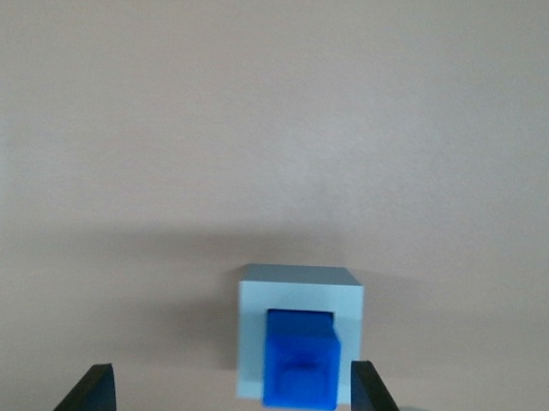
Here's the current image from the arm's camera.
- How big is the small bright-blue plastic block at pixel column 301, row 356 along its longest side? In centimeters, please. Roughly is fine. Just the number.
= 7
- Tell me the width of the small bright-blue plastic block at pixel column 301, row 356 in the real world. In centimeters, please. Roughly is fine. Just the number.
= 5
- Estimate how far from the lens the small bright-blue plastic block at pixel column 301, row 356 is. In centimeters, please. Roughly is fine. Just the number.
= 25
